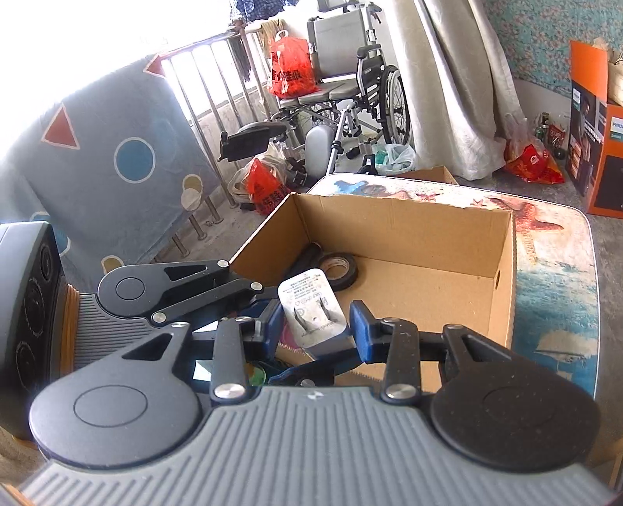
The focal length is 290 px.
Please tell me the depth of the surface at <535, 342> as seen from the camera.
26.5 centimeters

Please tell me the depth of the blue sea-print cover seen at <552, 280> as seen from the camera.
31.4 centimeters

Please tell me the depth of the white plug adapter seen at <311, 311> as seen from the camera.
13.2 centimeters

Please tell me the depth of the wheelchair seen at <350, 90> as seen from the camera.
122.3 centimeters

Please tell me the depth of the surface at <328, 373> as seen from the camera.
13.2 centimeters

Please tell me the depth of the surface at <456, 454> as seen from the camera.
3.6 centimeters

